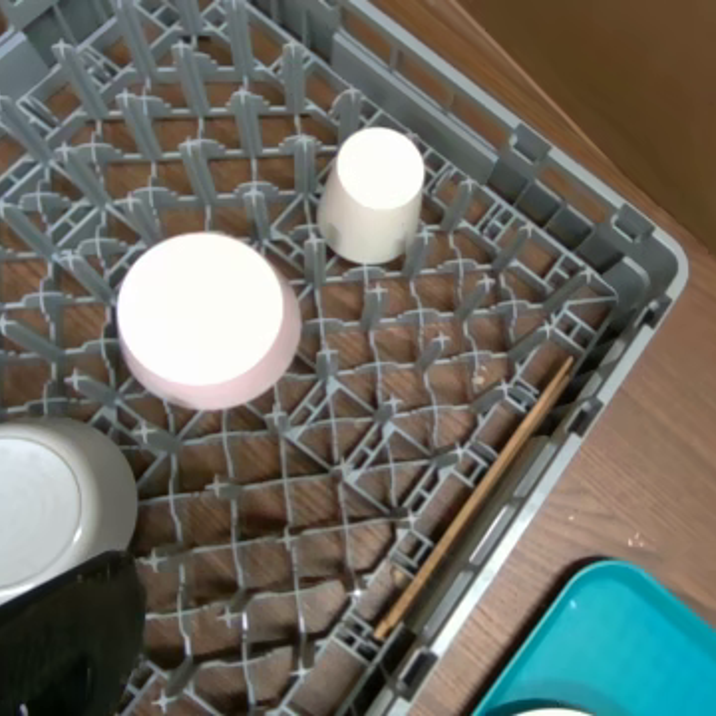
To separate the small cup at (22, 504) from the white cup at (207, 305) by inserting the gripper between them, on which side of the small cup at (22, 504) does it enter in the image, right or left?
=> Right.
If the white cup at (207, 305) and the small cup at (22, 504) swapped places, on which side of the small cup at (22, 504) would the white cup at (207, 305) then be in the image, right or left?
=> Left.
